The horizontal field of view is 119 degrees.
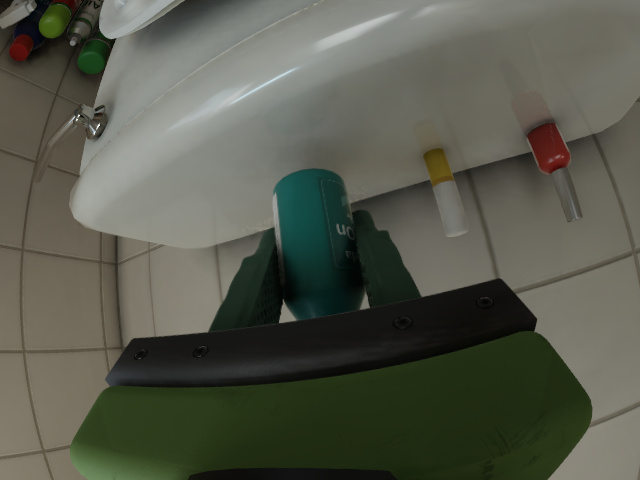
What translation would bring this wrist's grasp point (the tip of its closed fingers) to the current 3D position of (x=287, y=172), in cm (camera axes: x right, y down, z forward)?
(-2.2, -4.4, 2.0)

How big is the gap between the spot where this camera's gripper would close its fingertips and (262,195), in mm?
74

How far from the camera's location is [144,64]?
0.187 meters

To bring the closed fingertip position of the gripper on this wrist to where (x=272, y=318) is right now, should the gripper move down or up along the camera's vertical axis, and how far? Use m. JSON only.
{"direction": "down", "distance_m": 0.034}

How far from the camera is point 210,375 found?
0.063 meters

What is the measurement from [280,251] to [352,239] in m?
0.036

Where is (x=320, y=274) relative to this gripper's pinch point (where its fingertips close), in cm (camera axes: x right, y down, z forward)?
(0.0, 1.7, -5.0)

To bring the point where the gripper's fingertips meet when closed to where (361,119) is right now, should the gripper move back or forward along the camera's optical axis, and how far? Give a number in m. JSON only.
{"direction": "back", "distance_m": 0.027}

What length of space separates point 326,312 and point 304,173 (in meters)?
0.070

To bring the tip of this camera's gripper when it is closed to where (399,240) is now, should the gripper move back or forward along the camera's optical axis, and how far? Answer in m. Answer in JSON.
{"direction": "forward", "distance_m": 0.099}

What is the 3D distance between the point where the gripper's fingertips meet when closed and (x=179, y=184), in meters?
0.101

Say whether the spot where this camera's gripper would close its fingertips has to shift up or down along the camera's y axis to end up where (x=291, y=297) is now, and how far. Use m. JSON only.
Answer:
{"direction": "down", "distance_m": 0.028}

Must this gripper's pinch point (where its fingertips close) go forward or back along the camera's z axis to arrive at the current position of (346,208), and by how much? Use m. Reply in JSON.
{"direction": "back", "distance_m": 0.029}

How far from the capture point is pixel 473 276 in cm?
25.1

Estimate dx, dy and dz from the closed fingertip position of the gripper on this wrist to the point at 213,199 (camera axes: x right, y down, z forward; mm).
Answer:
(-81, -29, 39)

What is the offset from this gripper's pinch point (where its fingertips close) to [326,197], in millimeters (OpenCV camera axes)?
(3, -19, -35)

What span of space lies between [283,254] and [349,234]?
3.4 cm

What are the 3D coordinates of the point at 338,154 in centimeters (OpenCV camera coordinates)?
(1.2, -5.5, 19.3)

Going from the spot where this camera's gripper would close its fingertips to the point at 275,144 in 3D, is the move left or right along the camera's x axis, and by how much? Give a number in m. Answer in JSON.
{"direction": "left", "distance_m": 0.025}

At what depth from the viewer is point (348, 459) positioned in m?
0.038
